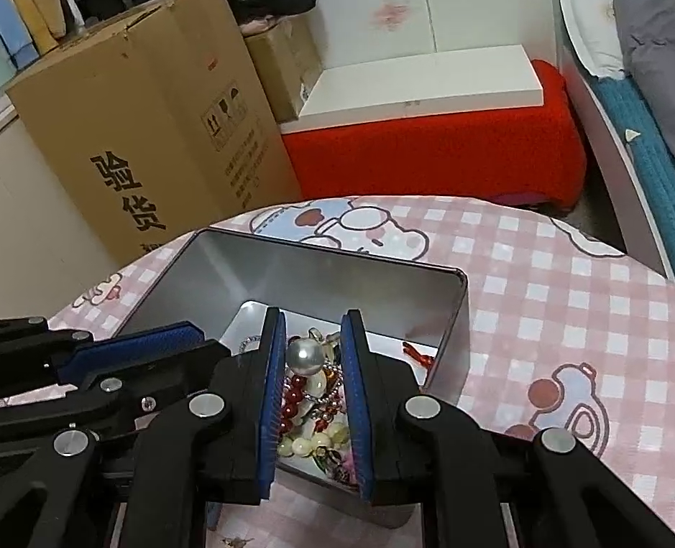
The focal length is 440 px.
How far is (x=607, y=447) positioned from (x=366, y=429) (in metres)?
0.147

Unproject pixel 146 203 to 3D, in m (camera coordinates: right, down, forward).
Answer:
(-0.406, -0.143, 0.878)

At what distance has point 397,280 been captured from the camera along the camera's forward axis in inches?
7.38

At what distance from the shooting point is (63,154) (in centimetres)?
81.5

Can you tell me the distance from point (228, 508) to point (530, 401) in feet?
0.484

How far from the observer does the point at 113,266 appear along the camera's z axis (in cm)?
110.1

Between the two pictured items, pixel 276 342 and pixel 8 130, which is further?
pixel 8 130

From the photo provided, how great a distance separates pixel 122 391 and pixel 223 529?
4.25 inches

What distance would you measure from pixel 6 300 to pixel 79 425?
95.5 centimetres

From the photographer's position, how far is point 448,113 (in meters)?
0.989

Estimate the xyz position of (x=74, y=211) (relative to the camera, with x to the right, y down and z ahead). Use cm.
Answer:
(-65.0, -13.8, 96.0)

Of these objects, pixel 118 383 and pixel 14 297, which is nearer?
pixel 118 383

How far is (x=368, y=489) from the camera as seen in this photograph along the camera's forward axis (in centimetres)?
7.5

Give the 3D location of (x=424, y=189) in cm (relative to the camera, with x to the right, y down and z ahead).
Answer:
(22.7, -21.4, 112.7)

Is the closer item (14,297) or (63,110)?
(63,110)

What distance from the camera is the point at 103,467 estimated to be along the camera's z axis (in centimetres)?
6.9

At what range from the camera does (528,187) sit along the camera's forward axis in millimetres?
1053

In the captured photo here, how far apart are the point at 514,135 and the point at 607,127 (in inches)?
9.73

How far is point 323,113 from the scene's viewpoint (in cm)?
107.4

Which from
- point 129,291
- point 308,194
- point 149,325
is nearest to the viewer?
point 149,325

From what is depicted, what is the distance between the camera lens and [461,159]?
103.3 cm

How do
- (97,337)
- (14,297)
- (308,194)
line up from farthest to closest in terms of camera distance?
1. (308,194)
2. (14,297)
3. (97,337)

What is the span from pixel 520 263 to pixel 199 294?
179 millimetres
